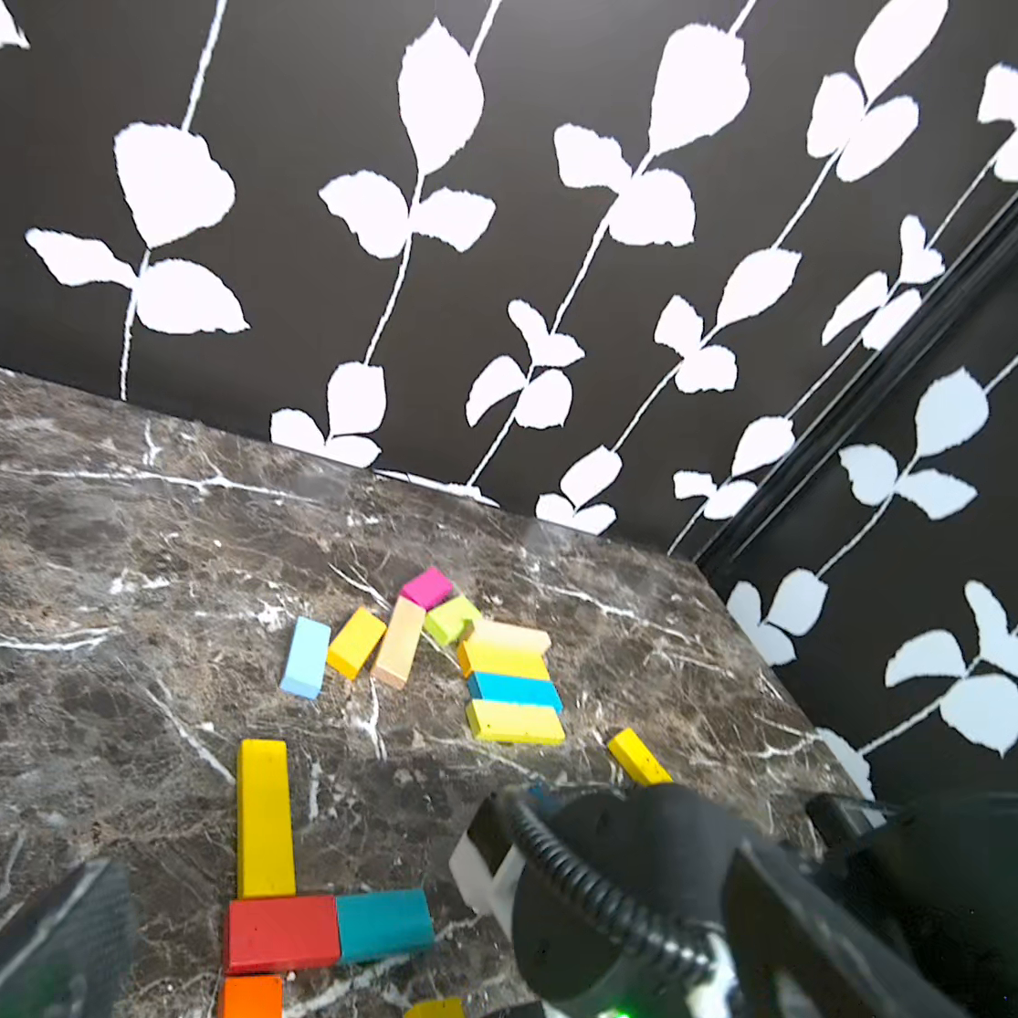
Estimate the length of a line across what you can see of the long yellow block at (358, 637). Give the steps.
True size: about 5.8 cm
Edges: (336, 670), (373, 615)
Apparent size = sqrt((373 - 336)^2 + (670 - 615)^2) = 66 px
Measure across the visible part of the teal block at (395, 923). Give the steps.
True size: about 5.7 cm
Edges: (338, 930), (431, 920)
Apparent size = sqrt((431 - 338)^2 + (930 - 920)^2) = 94 px
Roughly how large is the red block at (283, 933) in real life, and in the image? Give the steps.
True size: about 5.9 cm
Edges: (227, 938), (338, 930)
Apparent size = sqrt((338 - 227)^2 + (938 - 930)^2) = 111 px
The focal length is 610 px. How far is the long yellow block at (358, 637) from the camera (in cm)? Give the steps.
Distance = focal length * true size / apparent size = 610 * 5.8 / 66 = 53.6 cm
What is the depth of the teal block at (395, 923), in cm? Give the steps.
Distance = focal length * true size / apparent size = 610 * 5.7 / 94 = 37.0 cm
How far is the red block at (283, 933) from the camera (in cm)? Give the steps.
Distance = focal length * true size / apparent size = 610 * 5.9 / 111 = 32.4 cm
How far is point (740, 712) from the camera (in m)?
0.731
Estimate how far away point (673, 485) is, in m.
0.930
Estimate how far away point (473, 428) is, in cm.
78.8
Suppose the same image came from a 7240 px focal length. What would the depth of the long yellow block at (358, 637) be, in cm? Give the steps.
Distance = focal length * true size / apparent size = 7240 * 5.8 / 66 = 636.2 cm
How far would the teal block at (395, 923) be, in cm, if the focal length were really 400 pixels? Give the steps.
Distance = focal length * true size / apparent size = 400 * 5.7 / 94 = 24.3 cm
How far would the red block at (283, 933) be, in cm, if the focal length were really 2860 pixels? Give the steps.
Distance = focal length * true size / apparent size = 2860 * 5.9 / 111 = 152.0 cm
